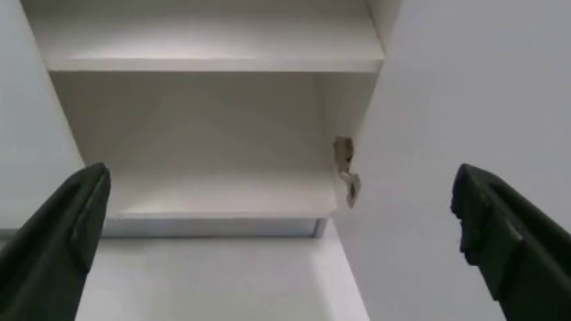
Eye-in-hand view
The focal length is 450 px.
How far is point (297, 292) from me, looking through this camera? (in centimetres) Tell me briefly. 73.8 cm or so.
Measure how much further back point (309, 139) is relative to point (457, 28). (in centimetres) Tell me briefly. Roughly 40.7 cm.
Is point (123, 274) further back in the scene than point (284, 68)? Yep
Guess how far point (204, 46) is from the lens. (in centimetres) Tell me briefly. It's 49.9 cm away.
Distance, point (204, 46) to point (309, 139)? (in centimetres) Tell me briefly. Approximately 32.2 cm.
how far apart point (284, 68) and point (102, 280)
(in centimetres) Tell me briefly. Around 48.0 cm.
